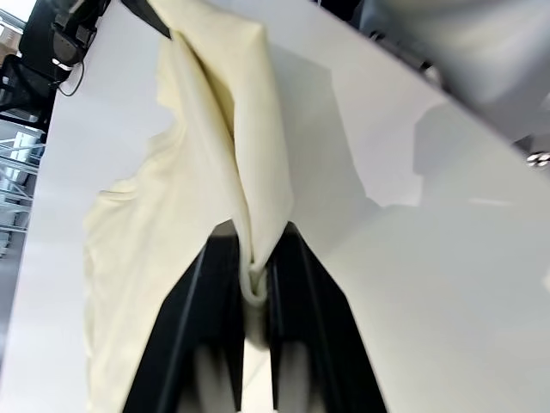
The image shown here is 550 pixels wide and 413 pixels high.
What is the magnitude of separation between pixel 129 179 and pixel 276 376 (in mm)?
292

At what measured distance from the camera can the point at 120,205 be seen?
0.931ft

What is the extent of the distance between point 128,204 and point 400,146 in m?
0.26

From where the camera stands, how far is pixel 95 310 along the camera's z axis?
26.0 centimetres

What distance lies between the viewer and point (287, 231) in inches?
2.68

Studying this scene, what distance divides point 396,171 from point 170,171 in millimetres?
189

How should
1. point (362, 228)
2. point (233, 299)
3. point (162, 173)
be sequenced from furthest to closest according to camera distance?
point (162, 173), point (362, 228), point (233, 299)

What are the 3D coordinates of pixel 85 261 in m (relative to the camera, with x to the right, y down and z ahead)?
(-0.215, 0.051, 0.300)

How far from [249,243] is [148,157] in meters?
0.25

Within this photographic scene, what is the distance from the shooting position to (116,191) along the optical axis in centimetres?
30.4

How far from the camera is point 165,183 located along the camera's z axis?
235 millimetres

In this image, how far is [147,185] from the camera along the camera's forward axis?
25.6 centimetres

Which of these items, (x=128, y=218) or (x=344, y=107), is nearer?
(x=344, y=107)

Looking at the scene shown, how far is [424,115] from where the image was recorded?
0.12 m

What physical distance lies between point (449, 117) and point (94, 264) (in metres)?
0.34

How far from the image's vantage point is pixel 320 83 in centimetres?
16.2

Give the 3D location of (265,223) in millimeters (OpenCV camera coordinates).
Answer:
(-2, 2, 68)

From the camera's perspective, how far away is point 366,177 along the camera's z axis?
0.13 meters

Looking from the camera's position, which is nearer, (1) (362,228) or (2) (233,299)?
(2) (233,299)

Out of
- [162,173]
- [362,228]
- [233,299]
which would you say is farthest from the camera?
[162,173]

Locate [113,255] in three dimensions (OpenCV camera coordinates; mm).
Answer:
(-160, 39, 264)

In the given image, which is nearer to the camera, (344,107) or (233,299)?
(233,299)

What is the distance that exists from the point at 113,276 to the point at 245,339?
241 millimetres
